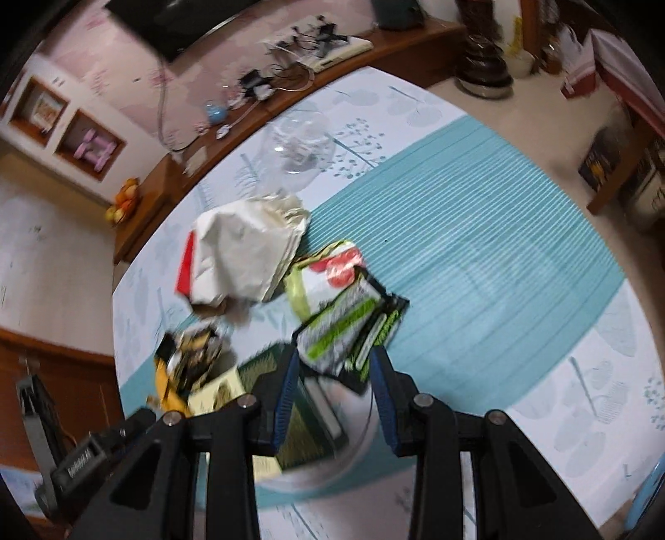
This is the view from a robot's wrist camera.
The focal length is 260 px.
Please tell me the depth of the surface at <306, 241> as seen from the camera. (in metres)
0.227 m.
Please tell me the depth of the surface at <426, 364> as seen from the camera. (in metres)
0.161 m.
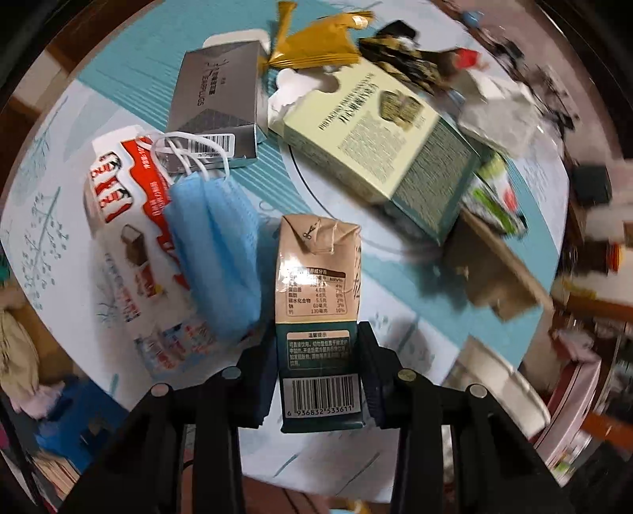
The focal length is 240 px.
Please tell me the depth of the surface at <310, 296> as seen from the camera. (in metres)
0.109 m.
Please tell me the depth of the surface at <142, 373> as seen from the camera. (in metres)
0.127 m.
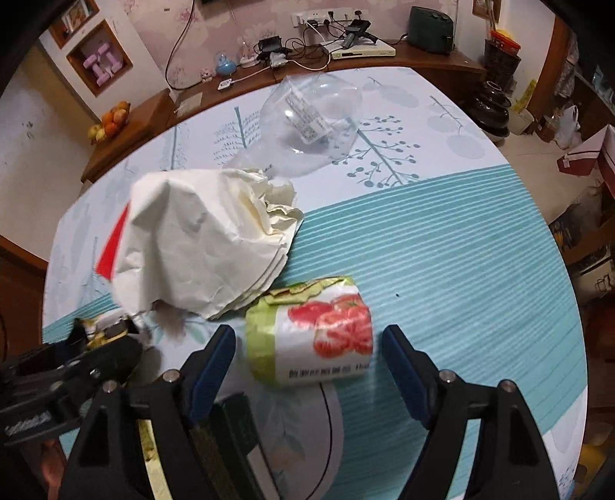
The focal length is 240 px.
Please tell me the depth of the surface at <404, 391> as seen from the camera. (in metres)
0.081 m.
Please tell me the depth of the surface at <464, 244> as seen from the camera. (in metres)
0.133 m.
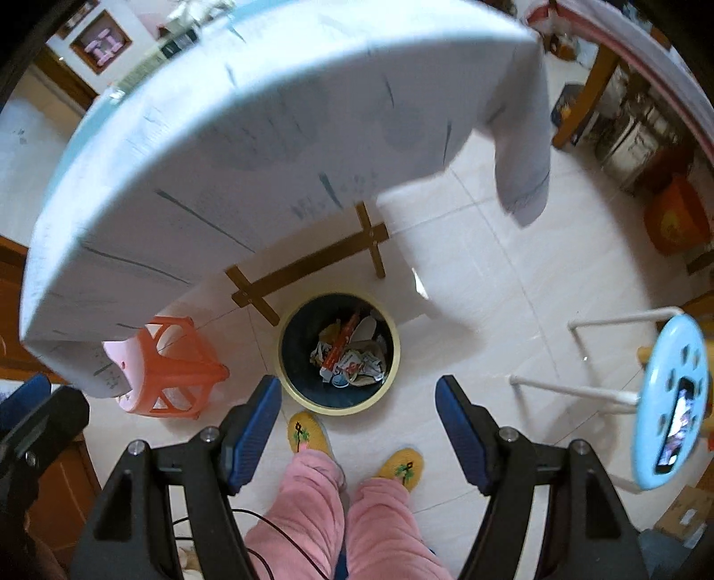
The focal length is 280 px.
Please tell me the depth of the surface at <382, 483> as seen from the camera. (in metres)
0.563 m.
Please tell me the depth of the surface at <443, 524> as seen from the camera. (in metres)
0.591 m.
